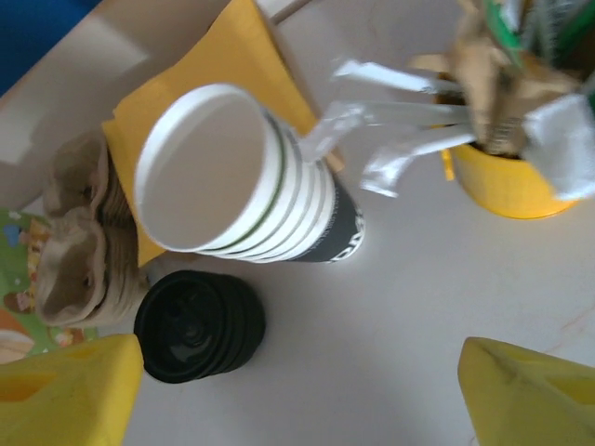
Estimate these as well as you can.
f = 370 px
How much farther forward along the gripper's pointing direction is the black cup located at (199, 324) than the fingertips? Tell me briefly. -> Around 168 mm to go.
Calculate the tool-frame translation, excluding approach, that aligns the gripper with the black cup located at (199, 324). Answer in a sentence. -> Aligning the claw with the black cup located at (199, 324) in the gripper frame takes 85 mm to the left and 144 mm down.
